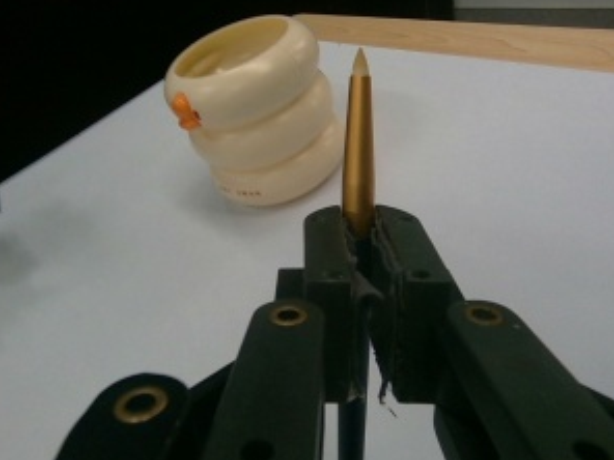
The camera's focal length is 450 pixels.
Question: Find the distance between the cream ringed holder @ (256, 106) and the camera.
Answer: about 10.2 inches

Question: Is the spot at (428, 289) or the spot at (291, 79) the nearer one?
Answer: the spot at (428, 289)

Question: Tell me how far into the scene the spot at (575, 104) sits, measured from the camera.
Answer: about 11.4 inches

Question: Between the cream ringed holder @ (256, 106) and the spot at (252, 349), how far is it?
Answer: about 8.4 inches

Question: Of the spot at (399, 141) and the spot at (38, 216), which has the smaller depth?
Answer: the spot at (399, 141)

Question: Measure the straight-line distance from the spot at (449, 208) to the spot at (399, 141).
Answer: about 3.1 inches

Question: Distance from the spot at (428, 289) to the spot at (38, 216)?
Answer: about 16.7 inches

